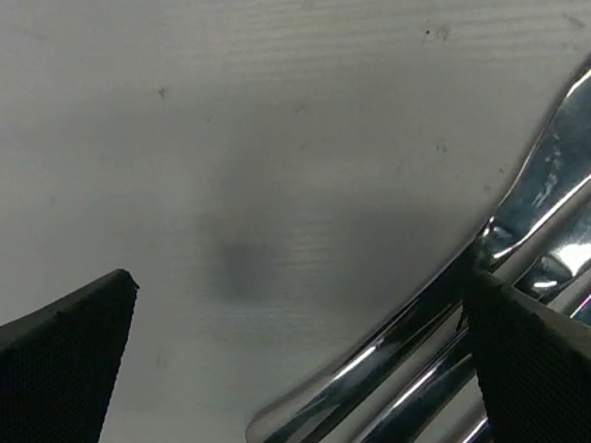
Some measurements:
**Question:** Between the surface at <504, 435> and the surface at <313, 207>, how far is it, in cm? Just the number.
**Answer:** 8.3

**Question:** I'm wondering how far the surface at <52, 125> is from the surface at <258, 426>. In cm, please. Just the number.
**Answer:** 12.4

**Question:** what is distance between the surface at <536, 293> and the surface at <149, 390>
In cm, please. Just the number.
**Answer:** 13.7

